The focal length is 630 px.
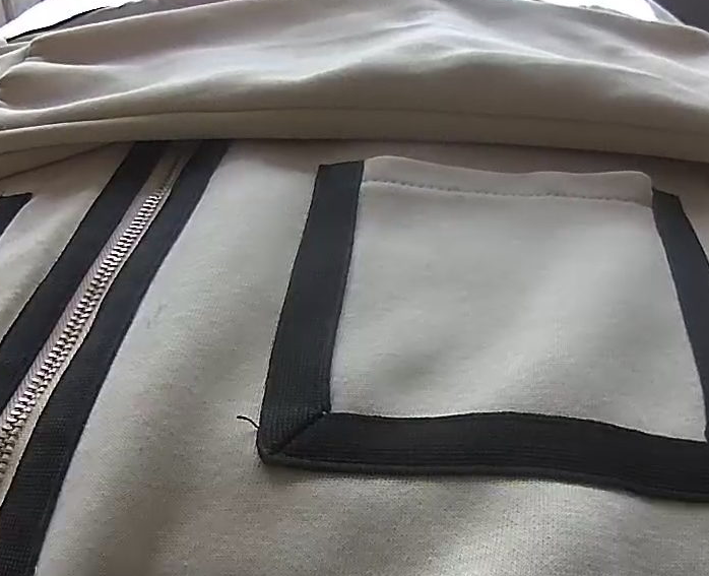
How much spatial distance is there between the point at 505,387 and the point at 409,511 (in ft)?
0.123

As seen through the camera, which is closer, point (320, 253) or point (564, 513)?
point (564, 513)

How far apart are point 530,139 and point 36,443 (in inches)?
7.16

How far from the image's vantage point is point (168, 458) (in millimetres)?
123

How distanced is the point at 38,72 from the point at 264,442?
0.805ft

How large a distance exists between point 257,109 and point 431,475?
15.3 cm

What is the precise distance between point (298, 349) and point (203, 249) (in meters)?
0.052

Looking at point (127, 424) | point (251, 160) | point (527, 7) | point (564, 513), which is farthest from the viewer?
point (527, 7)

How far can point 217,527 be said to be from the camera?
4.36 inches

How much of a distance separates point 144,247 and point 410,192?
0.083 m

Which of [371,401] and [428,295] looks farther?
[428,295]

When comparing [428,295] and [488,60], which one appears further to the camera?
[488,60]

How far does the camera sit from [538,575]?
9.8cm

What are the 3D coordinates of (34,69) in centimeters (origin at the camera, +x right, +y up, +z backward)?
(-15.8, 11.7, -27.0)

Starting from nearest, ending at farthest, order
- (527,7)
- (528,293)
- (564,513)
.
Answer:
(564,513)
(528,293)
(527,7)

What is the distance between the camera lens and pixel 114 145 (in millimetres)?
233

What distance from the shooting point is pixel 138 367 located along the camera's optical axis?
0.143 metres

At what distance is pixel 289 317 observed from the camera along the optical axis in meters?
0.154

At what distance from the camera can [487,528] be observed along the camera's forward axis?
10.6cm

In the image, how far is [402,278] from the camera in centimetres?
16.4

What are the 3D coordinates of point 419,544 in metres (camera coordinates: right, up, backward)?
(0.011, -0.046, -0.106)

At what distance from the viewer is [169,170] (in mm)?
219

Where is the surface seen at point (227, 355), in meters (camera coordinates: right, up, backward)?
(-0.030, -0.015, -0.145)
